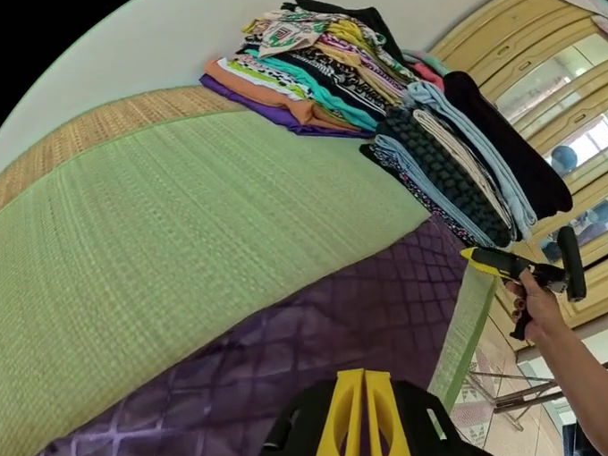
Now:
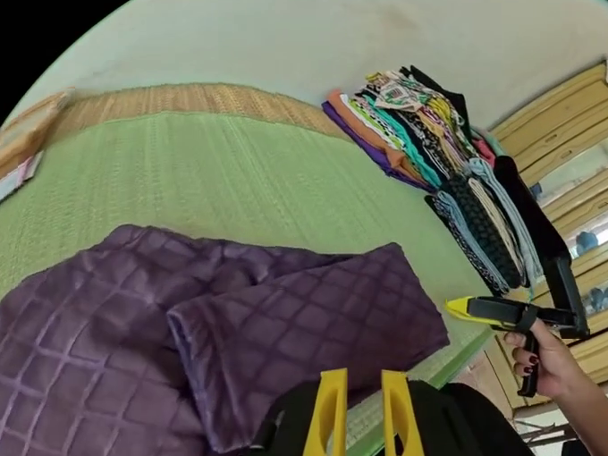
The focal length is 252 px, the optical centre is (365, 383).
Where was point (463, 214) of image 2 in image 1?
[416, 159]
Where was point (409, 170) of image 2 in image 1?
[328, 119]
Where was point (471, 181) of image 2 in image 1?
[417, 113]
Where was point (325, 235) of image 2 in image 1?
[188, 306]
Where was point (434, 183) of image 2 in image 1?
[368, 126]
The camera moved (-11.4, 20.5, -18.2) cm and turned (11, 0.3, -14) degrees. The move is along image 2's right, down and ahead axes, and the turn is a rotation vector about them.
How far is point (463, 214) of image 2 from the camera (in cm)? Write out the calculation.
Same point in image 1: (416, 159)
Lens distortion: too large to triangulate
Estimated depth ≈ 82.8 cm
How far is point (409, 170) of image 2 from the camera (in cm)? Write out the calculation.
Same point in image 1: (328, 119)
Lens distortion: too large to triangulate
Estimated depth ≈ 80.6 cm
